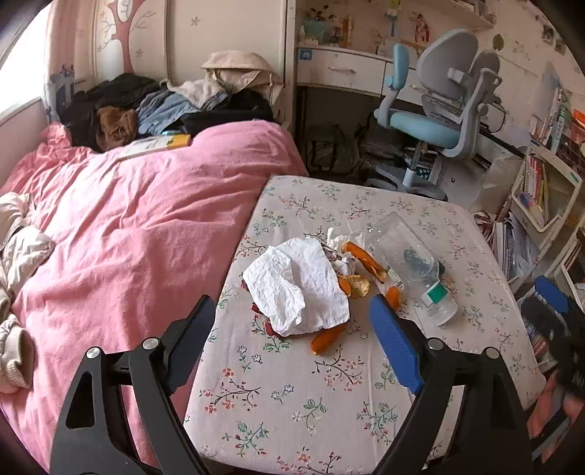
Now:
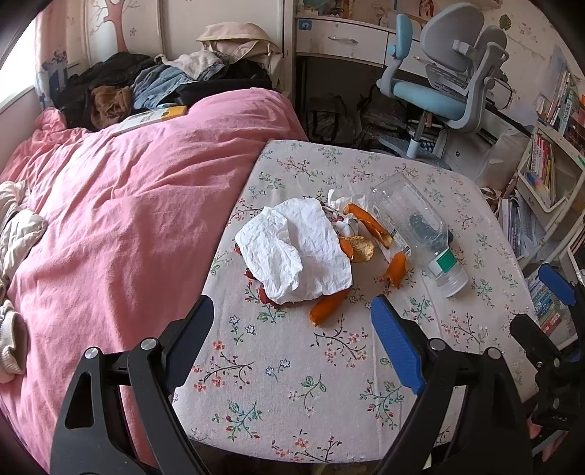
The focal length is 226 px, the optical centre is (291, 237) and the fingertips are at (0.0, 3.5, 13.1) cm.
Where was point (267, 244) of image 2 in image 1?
[272, 282]
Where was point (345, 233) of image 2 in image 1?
[343, 271]
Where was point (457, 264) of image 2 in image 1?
[448, 295]
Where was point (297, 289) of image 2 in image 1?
[300, 324]
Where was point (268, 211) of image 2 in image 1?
[273, 251]
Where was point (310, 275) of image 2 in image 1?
[311, 310]
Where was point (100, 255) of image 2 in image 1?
[113, 285]
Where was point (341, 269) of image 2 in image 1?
[339, 305]
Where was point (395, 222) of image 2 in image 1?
[390, 259]
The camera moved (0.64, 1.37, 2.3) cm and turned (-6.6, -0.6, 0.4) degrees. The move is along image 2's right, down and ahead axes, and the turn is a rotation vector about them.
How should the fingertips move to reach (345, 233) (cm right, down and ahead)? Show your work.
In image 1: (343, 271)
Lens distortion: too large to triangulate
Estimated depth ~ 23.0 cm
Right of the camera = (x - centre x) * depth / focal length = (345 - 291) * 23.0 / 226 = 5.5 cm
Down from the camera = (y - centre y) * depth / focal length = (233 - 237) * 23.0 / 226 = -0.4 cm
From the fingertips = (right, down, depth) - fingertips = (5.5, -0.4, 23.0) - (0.0, 3.5, 13.1) = (5.5, -3.9, 9.9) cm
Between the fingers? no
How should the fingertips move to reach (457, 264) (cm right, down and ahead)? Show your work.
In image 1: (448, 295)
Lens distortion: too large to triangulate
Estimated depth ~ 20.4 cm
Right of the camera ~ 18.9 cm
Down from the camera ~ 3.1 cm
From the fingertips = (right, down, depth) - fingertips = (18.9, 3.1, 20.4) - (0.0, 3.5, 13.1) = (18.9, -0.4, 7.3) cm
Between the fingers? no
